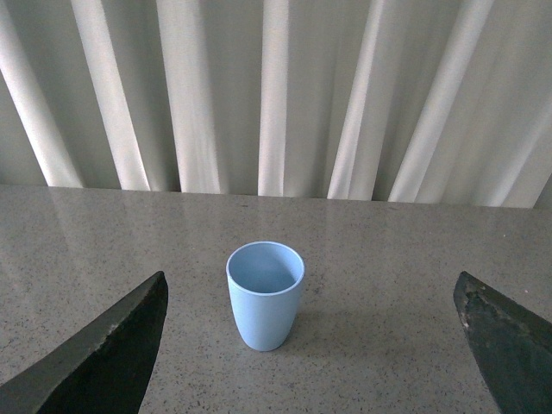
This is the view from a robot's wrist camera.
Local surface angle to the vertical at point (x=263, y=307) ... 7 degrees
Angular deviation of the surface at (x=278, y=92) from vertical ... 6 degrees
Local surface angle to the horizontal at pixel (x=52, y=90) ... 87 degrees
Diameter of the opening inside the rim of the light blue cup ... 8 cm
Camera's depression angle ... 31 degrees
